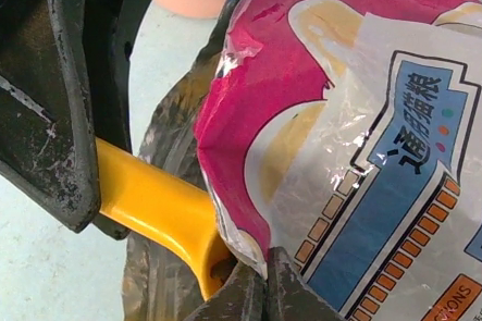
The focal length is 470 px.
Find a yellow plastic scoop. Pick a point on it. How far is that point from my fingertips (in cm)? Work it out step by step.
Where the fingertips would meet: at (264, 256), depth ≈ 14.9 cm
Yellow plastic scoop: at (152, 201), depth ≈ 15.3 cm
Ahead = object depth - fingertip depth = 15.3 - 14.9 = 0.4 cm
Right of the fingertips ≈ -3.7 cm
Down from the fingertips ≈ -1.7 cm
Total distance = √(ahead² + right² + down²) = √(0.4² + (-3.7)² + (-1.7)²) = 4.1 cm
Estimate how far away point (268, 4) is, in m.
0.14
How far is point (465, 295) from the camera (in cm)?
13.1
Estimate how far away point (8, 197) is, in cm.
39.9
